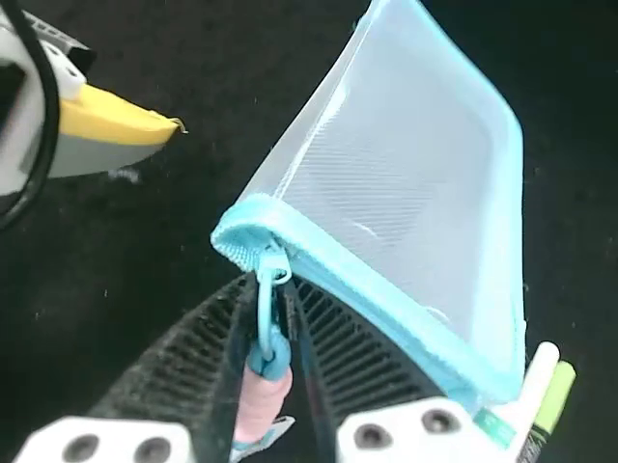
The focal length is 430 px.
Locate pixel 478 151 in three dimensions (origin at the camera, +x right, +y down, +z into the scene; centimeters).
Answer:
(9.9, -4.9, 26.7)

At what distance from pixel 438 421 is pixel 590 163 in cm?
29.0

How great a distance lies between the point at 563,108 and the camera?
1.013 feet

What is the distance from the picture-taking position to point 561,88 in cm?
31.2

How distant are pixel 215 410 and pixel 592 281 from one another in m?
0.277

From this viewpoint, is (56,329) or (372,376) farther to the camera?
(56,329)

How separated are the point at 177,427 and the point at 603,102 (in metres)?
0.358

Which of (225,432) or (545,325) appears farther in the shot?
(545,325)

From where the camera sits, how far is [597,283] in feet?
0.928

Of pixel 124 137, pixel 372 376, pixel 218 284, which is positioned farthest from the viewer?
pixel 218 284

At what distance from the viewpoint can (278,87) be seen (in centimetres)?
27.1

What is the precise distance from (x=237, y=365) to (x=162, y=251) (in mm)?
151

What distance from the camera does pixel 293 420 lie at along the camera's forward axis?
23.3cm

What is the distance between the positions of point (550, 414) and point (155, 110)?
0.292m

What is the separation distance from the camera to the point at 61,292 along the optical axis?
0.226 m

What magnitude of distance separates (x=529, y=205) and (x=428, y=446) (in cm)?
25.0

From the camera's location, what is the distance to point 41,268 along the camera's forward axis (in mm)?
227

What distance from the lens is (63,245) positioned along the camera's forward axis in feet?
0.758

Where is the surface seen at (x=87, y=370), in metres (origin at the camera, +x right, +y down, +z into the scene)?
(-0.116, 0.070, 0.220)

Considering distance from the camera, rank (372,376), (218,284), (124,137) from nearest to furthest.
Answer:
1. (372,376)
2. (124,137)
3. (218,284)

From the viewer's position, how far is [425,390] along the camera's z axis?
88mm

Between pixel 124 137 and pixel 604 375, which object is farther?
pixel 604 375

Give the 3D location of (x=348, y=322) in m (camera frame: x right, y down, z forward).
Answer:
(0.008, 0.023, 0.111)
